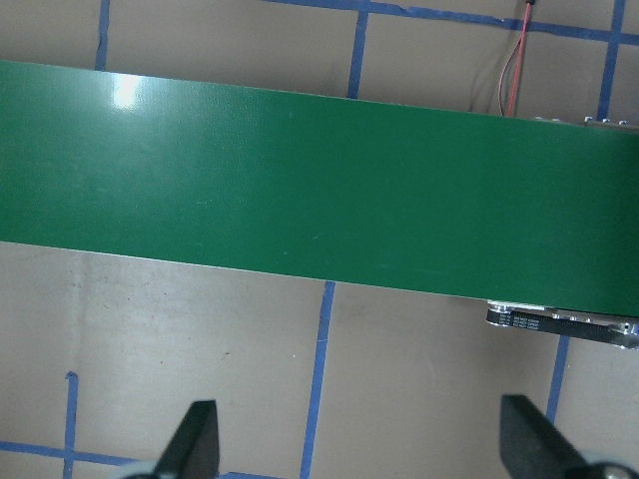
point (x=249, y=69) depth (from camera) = 43.9 cm
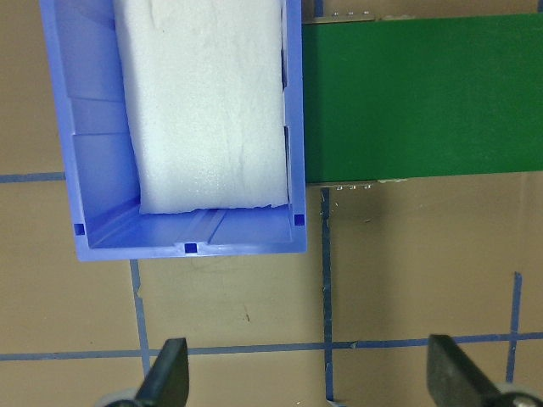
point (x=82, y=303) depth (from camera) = 50.0 cm
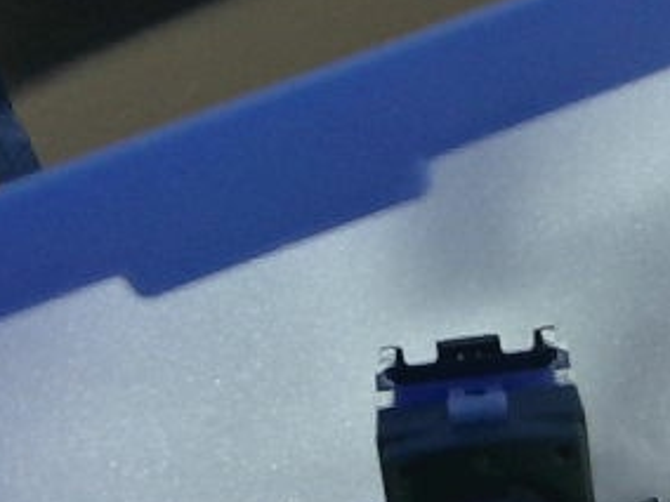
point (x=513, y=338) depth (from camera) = 22.3 cm
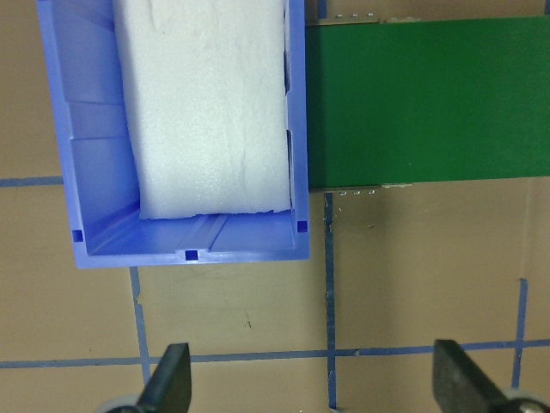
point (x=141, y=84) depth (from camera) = 41.0 cm
